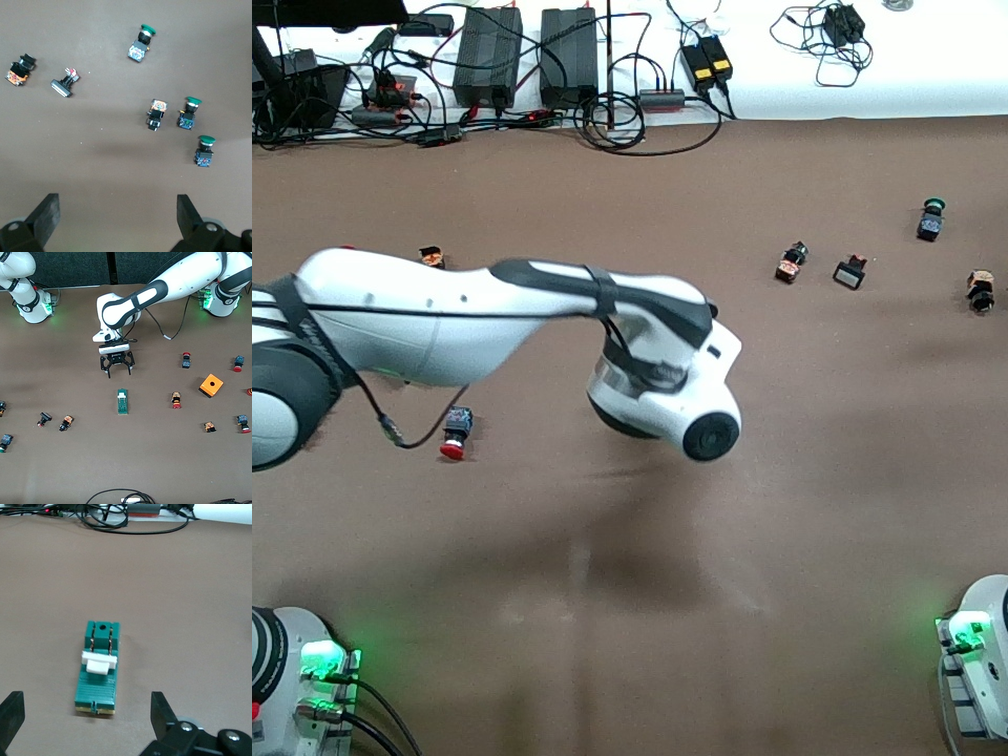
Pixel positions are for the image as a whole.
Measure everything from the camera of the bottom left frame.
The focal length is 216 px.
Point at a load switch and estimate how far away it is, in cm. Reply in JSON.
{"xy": [98, 675], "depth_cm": 24.6}
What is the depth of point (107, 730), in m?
0.23
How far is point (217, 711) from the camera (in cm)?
24.5
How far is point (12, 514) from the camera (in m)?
0.62
